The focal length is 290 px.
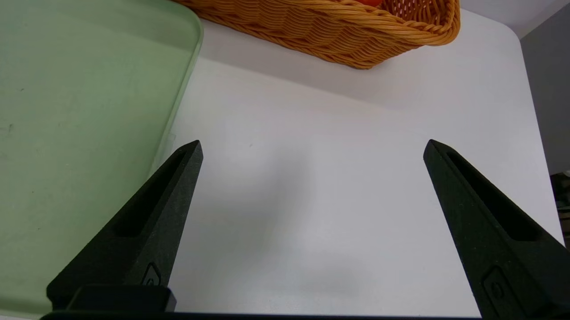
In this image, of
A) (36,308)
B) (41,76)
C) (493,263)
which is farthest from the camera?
(41,76)

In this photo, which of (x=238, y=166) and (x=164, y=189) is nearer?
(x=164, y=189)

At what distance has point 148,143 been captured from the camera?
0.753ft

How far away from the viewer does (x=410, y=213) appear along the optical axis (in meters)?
0.264

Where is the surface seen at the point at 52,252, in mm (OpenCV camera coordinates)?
(-155, 60, 188)

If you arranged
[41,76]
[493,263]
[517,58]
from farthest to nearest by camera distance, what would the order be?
[517,58] → [41,76] → [493,263]

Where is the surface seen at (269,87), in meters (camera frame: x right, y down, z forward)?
(-0.018, -0.072, 0.278)

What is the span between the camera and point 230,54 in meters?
0.282

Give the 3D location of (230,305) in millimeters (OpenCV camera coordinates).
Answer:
(-40, 101, 203)

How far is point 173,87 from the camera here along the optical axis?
0.252 metres

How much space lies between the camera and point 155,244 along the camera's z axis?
0.244ft

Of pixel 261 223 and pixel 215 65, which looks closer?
pixel 261 223

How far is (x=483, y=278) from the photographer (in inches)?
3.06

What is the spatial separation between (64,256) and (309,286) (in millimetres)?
170

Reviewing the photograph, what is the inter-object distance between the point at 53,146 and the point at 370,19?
25.7cm

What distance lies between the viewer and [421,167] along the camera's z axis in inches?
11.29

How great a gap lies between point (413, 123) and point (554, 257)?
25.8 centimetres

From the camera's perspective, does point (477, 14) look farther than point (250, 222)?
Yes

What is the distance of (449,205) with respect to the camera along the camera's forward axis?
9.6 centimetres

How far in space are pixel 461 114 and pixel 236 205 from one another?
0.898 feet

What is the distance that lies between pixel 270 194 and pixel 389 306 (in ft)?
0.428

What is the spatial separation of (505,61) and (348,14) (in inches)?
11.75

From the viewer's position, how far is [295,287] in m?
0.217
